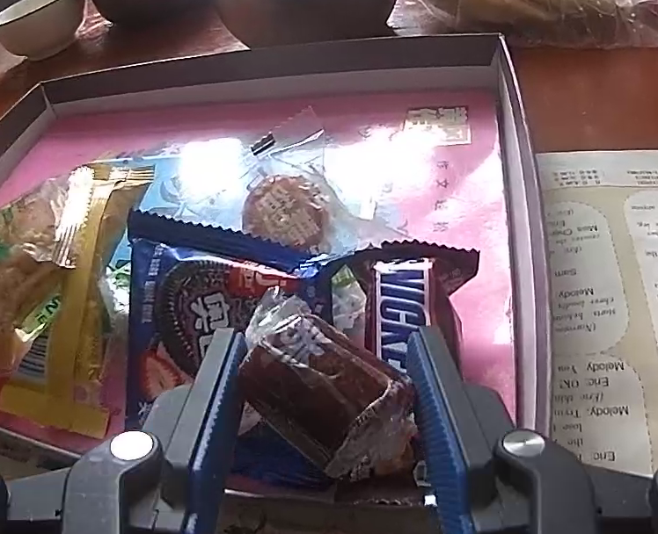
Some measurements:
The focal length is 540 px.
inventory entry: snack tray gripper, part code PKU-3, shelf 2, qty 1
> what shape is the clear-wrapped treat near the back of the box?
it's round, like a flat disc.
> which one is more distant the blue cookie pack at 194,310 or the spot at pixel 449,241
spot at pixel 449,241
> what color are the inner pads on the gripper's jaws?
blue
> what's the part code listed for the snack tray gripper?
PKU-3
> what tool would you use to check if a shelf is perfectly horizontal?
a spirit level
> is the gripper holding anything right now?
it has a dark brown snack in clear wrapping between its jaws.
